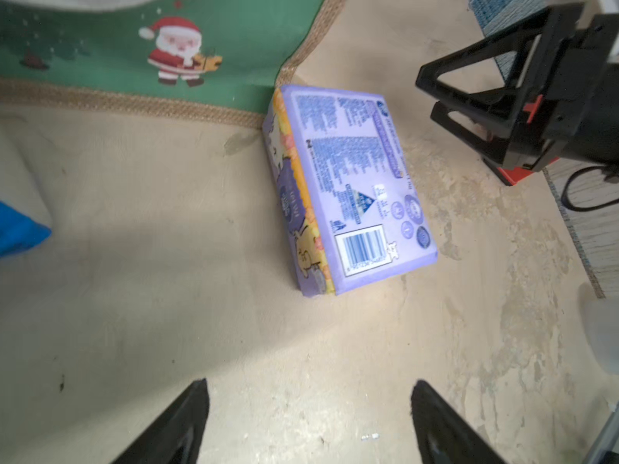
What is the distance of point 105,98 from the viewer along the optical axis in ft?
0.540

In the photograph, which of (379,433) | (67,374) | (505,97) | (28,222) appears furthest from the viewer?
(379,433)

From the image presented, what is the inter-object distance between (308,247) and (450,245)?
0.193 meters

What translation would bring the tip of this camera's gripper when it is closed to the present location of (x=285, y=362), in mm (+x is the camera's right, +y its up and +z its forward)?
(-18, -36, 85)

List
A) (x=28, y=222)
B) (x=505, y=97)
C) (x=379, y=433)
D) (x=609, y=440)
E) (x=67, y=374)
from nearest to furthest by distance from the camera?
(x=28, y=222) < (x=67, y=374) < (x=505, y=97) < (x=379, y=433) < (x=609, y=440)

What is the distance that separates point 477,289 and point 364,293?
0.500 ft

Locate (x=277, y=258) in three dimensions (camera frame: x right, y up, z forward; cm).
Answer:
(-2.4, -1.8, 19.4)

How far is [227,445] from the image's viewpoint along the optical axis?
15.7 cm

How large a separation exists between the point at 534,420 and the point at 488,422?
0.239ft

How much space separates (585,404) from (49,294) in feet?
1.742

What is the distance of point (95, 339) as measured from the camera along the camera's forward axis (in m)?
0.143

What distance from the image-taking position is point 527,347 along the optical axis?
29.4 centimetres

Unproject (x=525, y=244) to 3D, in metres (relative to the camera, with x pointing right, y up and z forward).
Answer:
(0.290, -0.016, 0.344)

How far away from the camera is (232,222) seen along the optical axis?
0.609 feet

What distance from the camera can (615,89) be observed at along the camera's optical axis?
0.477 feet

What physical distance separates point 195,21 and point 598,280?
612 millimetres

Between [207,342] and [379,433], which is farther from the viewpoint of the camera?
[379,433]

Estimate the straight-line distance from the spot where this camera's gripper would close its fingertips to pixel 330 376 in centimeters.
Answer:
10.9

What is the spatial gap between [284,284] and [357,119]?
0.408 feet

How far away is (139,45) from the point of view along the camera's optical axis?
5.75 inches

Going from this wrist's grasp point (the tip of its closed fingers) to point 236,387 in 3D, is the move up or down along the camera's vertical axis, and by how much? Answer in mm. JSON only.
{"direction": "down", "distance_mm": 43}

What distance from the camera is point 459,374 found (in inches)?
9.58

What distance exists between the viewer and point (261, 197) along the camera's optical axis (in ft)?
0.650

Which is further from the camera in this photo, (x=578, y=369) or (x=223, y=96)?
(x=578, y=369)

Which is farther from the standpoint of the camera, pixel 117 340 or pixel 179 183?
pixel 179 183

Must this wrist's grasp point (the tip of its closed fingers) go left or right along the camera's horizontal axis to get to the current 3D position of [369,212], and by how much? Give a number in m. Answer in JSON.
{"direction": "right", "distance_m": 0.038}

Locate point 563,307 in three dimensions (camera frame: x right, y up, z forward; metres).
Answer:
(0.342, -0.095, 0.347)
